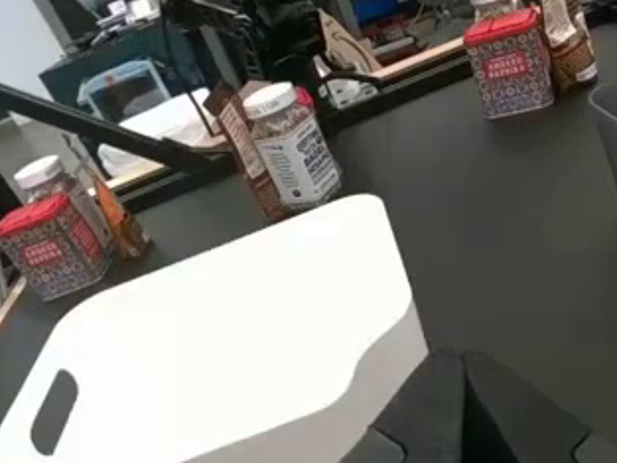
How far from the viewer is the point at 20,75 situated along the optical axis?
404.3 centimetres

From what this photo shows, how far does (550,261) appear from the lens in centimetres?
37.6

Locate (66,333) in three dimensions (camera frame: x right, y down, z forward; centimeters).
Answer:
(-12.9, 5.6, 36.6)

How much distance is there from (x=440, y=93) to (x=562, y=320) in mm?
439

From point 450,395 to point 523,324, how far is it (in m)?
0.279

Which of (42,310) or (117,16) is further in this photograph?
(117,16)

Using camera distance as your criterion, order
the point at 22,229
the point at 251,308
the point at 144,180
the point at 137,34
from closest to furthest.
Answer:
the point at 251,308 → the point at 22,229 → the point at 144,180 → the point at 137,34

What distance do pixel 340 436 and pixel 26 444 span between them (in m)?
0.140

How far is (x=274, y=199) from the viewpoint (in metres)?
0.573

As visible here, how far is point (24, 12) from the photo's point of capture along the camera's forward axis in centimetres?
389.1

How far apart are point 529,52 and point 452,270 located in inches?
9.85

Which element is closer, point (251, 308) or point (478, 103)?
point (251, 308)

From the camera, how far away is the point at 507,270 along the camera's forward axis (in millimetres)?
387

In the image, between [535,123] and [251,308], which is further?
[535,123]

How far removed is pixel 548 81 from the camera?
1.866 feet

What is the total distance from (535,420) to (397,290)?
0.194 metres

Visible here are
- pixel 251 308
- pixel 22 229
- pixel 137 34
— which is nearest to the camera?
pixel 251 308

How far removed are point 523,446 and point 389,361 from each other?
190 millimetres

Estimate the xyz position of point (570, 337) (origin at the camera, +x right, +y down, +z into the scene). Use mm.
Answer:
(137, 56, 316)

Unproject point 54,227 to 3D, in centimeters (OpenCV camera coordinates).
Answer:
(-22.4, -0.2, 61.0)

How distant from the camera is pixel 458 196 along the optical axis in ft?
1.628

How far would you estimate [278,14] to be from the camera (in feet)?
2.171

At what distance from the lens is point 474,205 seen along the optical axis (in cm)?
47.4
